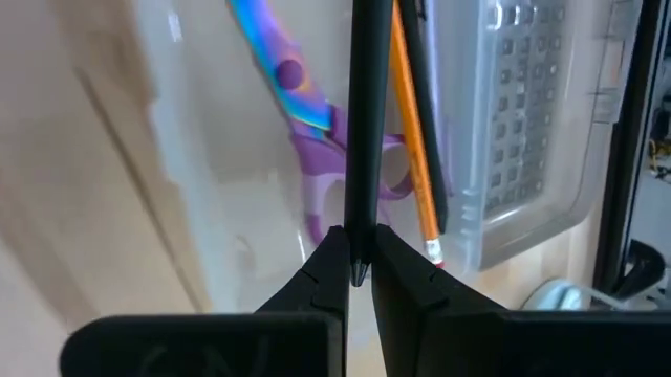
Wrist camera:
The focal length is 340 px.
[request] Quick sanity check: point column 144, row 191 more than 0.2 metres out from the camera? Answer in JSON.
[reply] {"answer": false}
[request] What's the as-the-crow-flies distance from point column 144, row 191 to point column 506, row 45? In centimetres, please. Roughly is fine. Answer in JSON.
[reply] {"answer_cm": 21}
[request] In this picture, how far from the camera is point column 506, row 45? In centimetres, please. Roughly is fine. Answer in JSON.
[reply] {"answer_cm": 20}
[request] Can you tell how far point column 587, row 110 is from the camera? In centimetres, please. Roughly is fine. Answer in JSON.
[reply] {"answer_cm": 24}
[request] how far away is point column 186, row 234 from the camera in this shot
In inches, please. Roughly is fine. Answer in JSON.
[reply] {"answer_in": 6}
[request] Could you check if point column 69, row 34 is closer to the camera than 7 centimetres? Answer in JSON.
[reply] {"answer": false}
